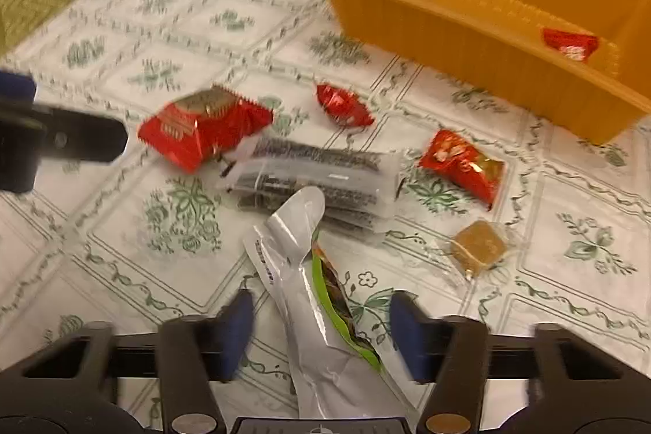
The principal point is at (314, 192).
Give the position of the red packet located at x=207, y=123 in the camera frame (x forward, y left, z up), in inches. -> (8.5, 2.3, 1.5)
